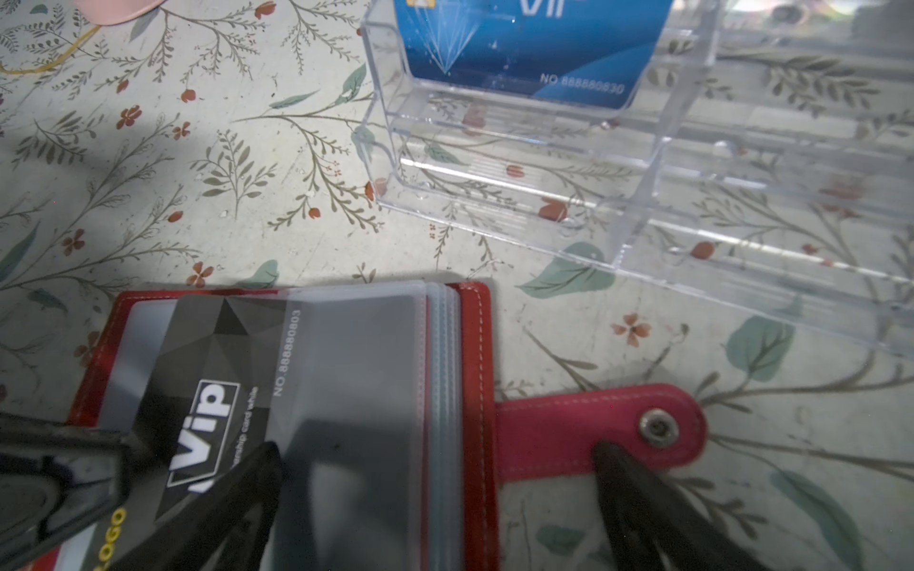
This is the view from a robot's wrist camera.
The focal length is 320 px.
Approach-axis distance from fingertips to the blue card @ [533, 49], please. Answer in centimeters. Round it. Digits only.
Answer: 6
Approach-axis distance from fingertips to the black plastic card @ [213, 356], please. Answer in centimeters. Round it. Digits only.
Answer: 2
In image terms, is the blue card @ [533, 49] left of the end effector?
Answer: no
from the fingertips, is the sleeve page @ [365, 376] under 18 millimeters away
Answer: no
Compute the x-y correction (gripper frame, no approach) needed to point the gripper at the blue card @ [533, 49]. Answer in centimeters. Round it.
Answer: 3 right and 10 up
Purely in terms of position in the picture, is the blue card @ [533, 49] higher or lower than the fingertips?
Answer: higher
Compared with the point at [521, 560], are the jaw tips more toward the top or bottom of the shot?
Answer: top
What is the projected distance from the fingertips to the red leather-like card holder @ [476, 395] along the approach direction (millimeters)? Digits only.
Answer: 14
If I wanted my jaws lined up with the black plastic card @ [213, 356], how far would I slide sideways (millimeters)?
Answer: 78 left
